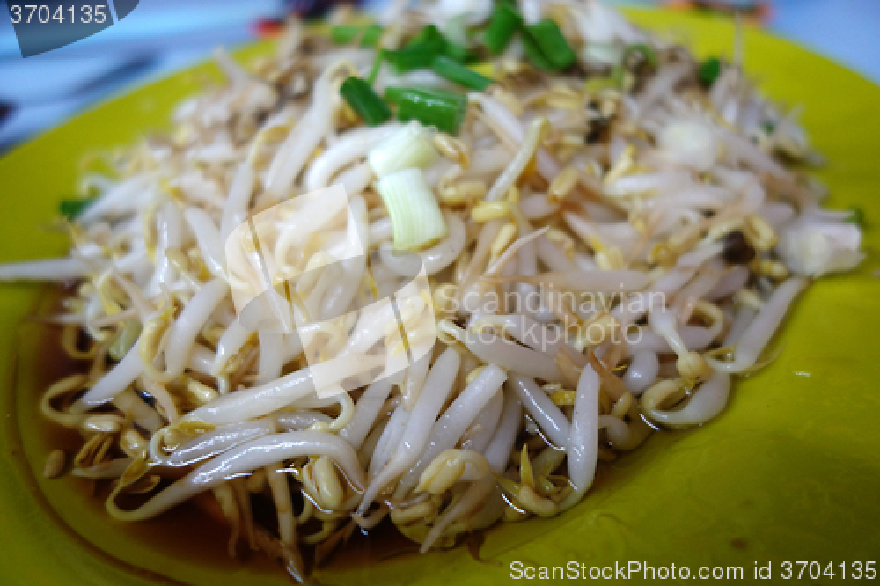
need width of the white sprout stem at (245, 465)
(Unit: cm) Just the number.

0.5

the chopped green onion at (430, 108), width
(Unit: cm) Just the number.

0.8

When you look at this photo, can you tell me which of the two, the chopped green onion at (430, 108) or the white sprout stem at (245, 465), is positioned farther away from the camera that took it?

chopped green onion

